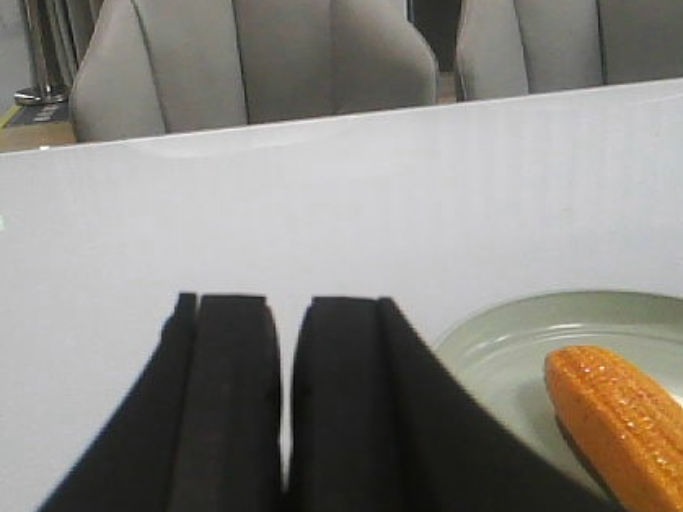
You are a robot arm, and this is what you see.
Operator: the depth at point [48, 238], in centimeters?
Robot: 63.4 cm
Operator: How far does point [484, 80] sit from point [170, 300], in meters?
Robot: 0.688 m
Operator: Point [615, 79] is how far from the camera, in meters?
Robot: 1.197 m
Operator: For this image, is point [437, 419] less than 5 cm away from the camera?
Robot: no
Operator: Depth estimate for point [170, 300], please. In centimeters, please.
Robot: 53.7 cm
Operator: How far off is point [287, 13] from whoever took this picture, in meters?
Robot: 1.103 m
